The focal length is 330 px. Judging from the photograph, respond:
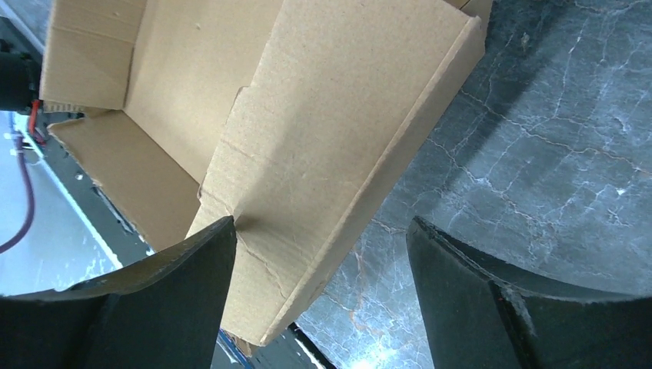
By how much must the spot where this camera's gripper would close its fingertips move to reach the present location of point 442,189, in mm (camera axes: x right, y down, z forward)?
(66, -15, 31)

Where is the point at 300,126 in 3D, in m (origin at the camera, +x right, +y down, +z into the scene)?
(-0.009, -0.023, 0.128)

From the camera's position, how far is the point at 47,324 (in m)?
0.049

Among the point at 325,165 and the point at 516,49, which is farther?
the point at 516,49

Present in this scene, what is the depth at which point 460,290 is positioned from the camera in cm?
9.2

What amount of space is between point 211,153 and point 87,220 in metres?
0.214

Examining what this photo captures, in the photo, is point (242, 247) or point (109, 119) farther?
point (109, 119)

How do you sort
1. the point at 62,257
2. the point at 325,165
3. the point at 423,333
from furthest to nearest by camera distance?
the point at 62,257 > the point at 423,333 > the point at 325,165

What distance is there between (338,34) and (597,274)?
0.158m

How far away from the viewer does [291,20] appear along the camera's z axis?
0.386 ft

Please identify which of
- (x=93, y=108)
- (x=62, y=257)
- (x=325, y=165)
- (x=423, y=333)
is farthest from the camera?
(x=62, y=257)

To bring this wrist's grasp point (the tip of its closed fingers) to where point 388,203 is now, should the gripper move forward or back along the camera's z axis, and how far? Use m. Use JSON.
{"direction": "forward", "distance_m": 0.047}

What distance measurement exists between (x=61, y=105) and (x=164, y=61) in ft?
0.306

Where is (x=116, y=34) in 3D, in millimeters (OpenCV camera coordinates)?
(-171, -125, 271)

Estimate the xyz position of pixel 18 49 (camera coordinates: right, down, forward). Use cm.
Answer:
(-35.4, -15.7, 38.2)

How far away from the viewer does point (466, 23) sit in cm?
9.9

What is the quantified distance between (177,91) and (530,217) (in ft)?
0.860

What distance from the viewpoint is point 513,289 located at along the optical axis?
2.76 inches

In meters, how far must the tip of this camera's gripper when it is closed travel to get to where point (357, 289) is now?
0.086

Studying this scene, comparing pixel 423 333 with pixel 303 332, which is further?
pixel 303 332

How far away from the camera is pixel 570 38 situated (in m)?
0.146

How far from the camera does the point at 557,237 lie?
0.519ft

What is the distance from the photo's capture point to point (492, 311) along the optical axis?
74 millimetres

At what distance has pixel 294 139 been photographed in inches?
5.10

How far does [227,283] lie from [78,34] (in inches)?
9.67

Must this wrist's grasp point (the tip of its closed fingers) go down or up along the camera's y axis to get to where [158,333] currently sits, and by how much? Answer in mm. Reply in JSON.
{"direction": "down", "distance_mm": 19}

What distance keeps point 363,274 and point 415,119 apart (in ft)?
0.416
